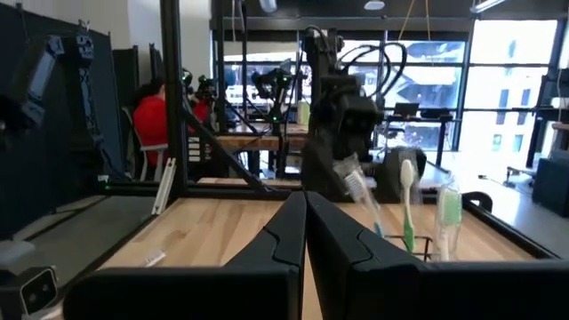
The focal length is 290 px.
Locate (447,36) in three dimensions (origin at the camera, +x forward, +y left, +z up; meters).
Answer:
(4.342, -2.493, 1.819)

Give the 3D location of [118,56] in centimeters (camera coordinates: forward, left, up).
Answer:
(337.2, 192.3, 118.2)

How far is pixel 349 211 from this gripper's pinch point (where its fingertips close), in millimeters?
613

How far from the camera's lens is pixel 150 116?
2.140 m

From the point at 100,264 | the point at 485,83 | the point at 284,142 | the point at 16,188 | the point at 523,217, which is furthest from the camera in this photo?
the point at 485,83

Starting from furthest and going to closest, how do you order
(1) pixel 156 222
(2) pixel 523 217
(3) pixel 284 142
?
(2) pixel 523 217
(3) pixel 284 142
(1) pixel 156 222

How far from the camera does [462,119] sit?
4547 millimetres

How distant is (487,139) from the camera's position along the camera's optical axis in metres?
4.500

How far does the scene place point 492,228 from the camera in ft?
2.002

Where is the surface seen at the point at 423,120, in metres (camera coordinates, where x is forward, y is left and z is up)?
(4.131, -2.017, 0.527)

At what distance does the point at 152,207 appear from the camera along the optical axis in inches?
27.94

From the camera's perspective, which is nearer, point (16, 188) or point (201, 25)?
point (16, 188)

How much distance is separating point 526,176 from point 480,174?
1.694ft

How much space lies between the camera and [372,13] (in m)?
4.272

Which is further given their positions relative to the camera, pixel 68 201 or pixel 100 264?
pixel 68 201

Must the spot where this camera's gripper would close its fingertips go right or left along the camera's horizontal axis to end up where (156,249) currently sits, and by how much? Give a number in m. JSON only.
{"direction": "left", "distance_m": 0.237}

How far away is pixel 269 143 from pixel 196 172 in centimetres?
53.1

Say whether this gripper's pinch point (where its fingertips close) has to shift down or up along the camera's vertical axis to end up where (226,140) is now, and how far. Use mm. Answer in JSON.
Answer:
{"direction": "up", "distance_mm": 119}

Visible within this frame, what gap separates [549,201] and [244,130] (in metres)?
2.984

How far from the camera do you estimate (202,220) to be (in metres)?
0.636

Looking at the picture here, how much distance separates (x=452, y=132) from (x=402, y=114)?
1.195 metres

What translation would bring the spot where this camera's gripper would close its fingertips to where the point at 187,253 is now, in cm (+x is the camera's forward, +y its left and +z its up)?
(39.5, 17.7, -15.0)

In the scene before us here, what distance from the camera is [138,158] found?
235.5cm

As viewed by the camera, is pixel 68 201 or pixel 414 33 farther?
pixel 414 33

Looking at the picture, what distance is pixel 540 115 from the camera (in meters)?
3.438

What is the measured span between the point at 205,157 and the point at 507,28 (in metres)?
4.767

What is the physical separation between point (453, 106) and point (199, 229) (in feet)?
16.409
